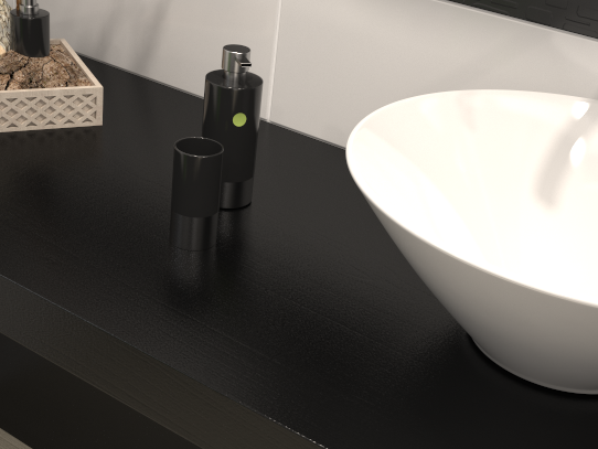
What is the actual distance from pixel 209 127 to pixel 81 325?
1.18 ft

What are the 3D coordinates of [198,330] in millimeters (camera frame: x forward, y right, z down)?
(1105, -114, 120)

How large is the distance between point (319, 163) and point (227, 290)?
0.43m

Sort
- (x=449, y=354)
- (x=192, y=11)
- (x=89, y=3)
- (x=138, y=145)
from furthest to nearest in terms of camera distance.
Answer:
(x=89, y=3) → (x=192, y=11) → (x=138, y=145) → (x=449, y=354)

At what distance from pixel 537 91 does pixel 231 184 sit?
1.51ft

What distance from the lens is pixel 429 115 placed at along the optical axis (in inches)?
49.0

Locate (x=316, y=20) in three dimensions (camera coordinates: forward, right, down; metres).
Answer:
(1.58, 0.03, -0.33)

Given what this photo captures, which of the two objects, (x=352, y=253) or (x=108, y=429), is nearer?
(x=352, y=253)

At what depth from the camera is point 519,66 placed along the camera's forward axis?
1.41 m

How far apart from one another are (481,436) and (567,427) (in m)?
0.10

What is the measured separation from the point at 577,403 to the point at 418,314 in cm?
22

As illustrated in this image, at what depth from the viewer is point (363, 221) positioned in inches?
55.0

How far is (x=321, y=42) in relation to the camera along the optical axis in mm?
1587

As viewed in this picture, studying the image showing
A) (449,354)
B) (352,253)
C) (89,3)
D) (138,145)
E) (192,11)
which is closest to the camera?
(449,354)

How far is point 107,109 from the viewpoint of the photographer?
1.67 metres

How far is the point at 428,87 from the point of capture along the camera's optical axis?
1.50 m

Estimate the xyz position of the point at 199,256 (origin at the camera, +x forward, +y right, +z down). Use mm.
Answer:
(1255, -128, 41)

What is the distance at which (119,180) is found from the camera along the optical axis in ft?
4.69

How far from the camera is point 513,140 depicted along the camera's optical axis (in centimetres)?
129

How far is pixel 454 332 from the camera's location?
116 cm

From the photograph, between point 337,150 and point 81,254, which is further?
point 337,150

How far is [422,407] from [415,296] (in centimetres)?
23

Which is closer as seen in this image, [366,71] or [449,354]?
[449,354]
